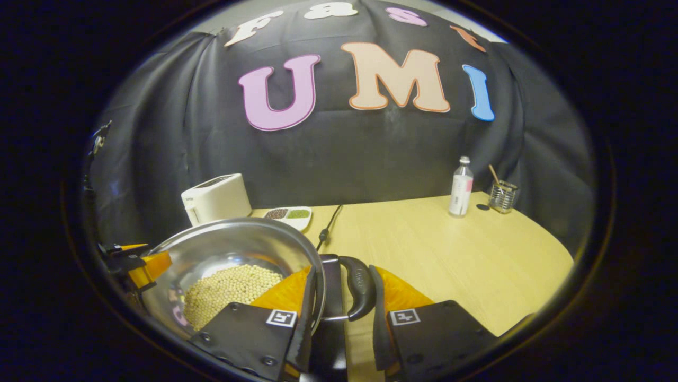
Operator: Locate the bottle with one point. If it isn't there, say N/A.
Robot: <461, 185>
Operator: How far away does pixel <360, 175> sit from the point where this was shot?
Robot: approximately 559 millimetres
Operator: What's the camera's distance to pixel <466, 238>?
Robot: approximately 329 millimetres
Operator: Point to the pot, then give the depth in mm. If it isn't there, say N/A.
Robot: <233, 246>, 221 millimetres
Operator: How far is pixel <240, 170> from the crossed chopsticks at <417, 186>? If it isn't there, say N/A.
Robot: N/A
